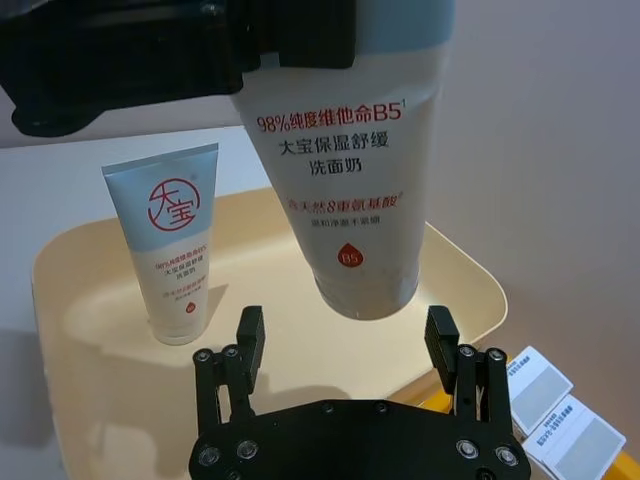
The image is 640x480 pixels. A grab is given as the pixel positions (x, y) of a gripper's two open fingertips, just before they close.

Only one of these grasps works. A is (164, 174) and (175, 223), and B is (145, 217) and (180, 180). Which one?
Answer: A

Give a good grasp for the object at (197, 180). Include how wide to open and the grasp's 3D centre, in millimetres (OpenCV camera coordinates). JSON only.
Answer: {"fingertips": [[99, 213], [231, 186]], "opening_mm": 89, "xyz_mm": [-102, -28, 266]}

